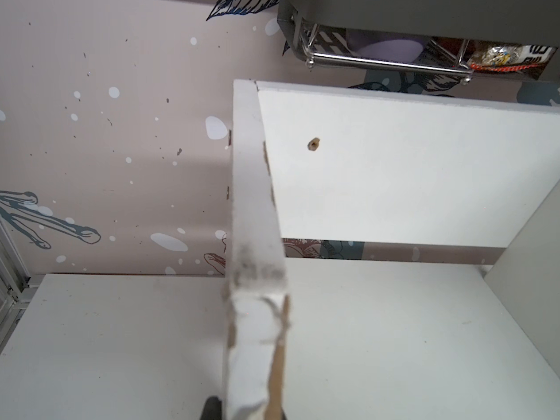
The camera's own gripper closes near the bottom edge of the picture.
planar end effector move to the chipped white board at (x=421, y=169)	9 cm right and 5 cm up
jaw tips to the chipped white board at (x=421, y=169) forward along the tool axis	9 cm
